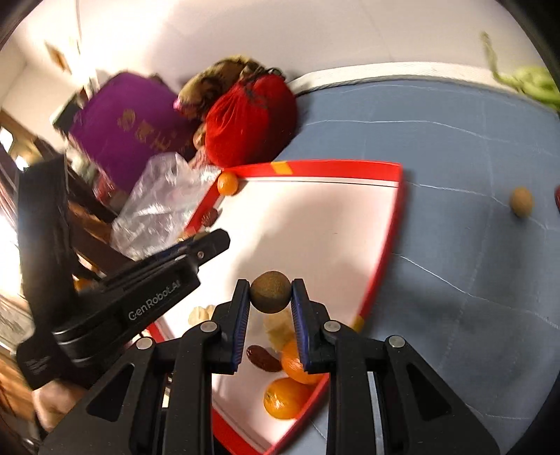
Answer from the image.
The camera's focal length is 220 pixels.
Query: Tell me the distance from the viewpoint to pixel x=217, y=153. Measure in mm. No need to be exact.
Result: 304
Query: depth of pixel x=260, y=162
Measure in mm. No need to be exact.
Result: 293
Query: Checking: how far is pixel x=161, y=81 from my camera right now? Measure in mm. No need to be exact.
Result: 571
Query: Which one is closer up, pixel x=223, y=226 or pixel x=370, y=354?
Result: pixel x=370, y=354
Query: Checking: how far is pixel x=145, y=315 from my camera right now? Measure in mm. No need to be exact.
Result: 77
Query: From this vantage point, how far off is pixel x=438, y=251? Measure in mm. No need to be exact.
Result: 117
